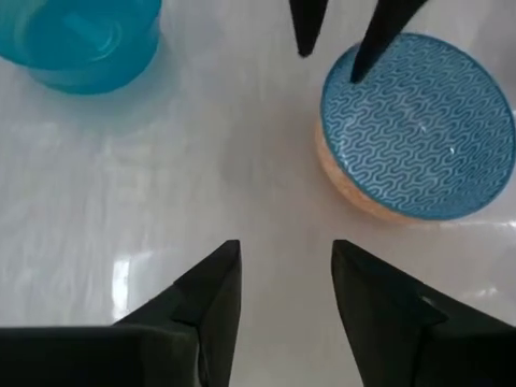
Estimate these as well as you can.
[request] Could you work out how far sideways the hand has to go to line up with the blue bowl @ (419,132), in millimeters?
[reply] My estimate is 102 mm right.
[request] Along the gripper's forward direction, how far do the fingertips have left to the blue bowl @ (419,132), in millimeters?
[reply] 141 mm.
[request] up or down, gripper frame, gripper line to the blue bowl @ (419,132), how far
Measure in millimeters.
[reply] Offset is 16 mm up.
